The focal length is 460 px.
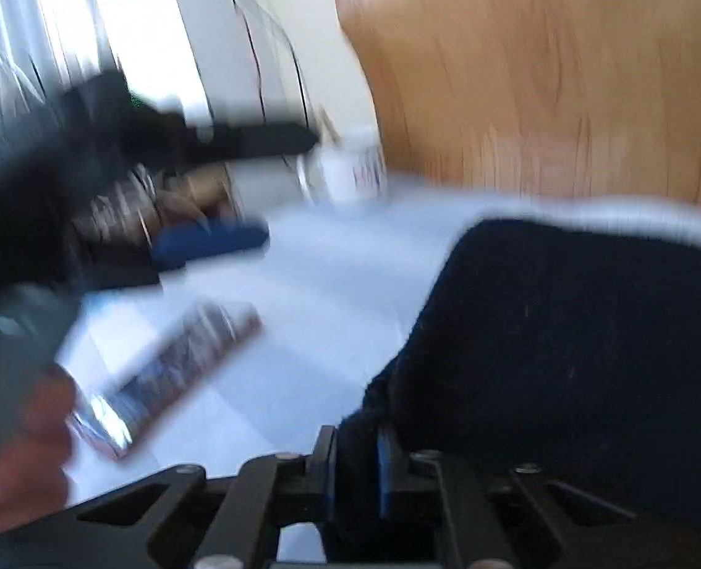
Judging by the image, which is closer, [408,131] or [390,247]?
[390,247]

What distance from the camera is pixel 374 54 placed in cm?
55.5

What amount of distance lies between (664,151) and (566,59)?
128 millimetres

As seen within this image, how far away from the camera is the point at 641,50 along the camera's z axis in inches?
12.48

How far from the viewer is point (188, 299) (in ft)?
1.407

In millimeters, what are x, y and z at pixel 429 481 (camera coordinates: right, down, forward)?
(17, 41, 89)

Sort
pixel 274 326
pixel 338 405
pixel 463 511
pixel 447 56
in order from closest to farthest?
pixel 463 511, pixel 338 405, pixel 274 326, pixel 447 56

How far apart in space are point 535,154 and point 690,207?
0.176m

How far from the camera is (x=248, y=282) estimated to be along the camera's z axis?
43.4 cm

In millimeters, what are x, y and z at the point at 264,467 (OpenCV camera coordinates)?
(-18, 38, 89)

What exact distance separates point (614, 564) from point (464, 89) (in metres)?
0.516

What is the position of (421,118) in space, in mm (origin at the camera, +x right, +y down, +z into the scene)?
(88, -212, 555)

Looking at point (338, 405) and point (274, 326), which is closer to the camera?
point (338, 405)

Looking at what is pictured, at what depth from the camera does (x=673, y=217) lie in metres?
0.342

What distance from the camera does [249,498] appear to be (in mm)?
75

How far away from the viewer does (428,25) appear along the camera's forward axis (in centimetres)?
47.0

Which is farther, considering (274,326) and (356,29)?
(356,29)

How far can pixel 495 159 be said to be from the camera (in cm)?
50.2

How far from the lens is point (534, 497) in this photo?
74 millimetres

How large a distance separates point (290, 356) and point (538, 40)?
38.2cm

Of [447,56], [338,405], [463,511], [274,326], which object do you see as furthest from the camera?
[447,56]

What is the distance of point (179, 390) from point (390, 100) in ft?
1.524

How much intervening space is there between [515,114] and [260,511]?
48.3cm
